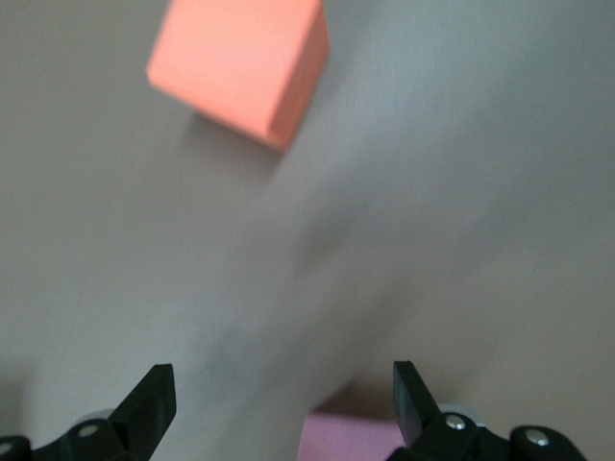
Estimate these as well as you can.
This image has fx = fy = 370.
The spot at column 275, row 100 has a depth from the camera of 16.0 centimeters.
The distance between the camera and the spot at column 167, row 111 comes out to 22.2 centimeters.
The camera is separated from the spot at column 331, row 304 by 22.3 centimeters.
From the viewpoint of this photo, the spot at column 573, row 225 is 20.1 centimeters away.
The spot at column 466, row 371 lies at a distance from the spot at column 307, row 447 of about 10.5 centimeters.
